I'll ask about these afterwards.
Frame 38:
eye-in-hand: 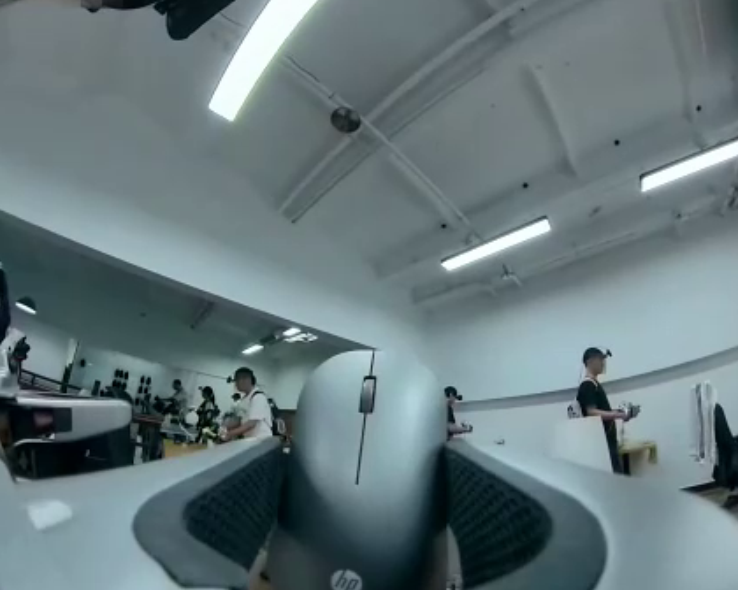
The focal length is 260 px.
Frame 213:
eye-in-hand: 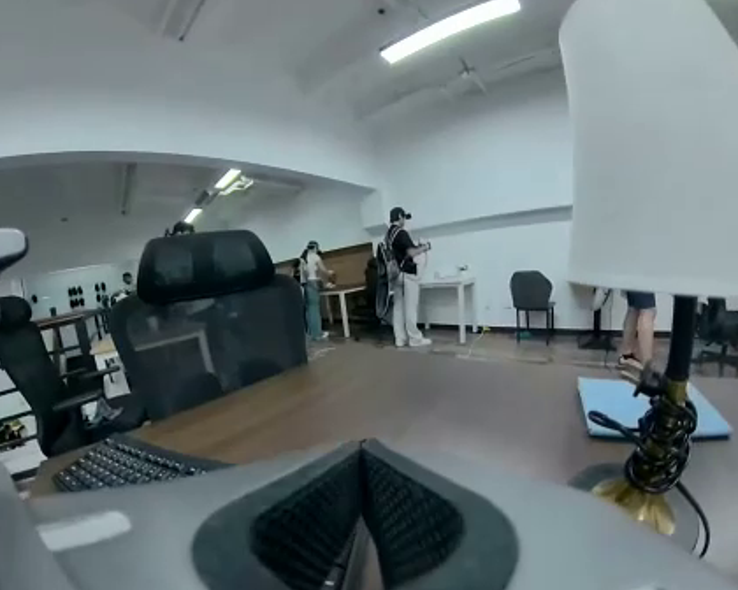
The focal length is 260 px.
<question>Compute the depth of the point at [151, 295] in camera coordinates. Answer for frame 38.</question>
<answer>4.99 m.</answer>
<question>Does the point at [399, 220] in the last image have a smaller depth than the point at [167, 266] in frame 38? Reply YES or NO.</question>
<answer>NO.</answer>
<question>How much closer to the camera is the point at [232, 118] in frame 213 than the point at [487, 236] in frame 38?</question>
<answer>0.83 m.</answer>
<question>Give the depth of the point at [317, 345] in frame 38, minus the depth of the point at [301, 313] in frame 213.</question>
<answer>5.14 m.</answer>
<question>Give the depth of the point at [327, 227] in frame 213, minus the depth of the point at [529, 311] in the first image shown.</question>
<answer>1.36 m.</answer>
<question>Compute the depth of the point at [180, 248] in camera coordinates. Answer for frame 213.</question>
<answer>0.59 m.</answer>
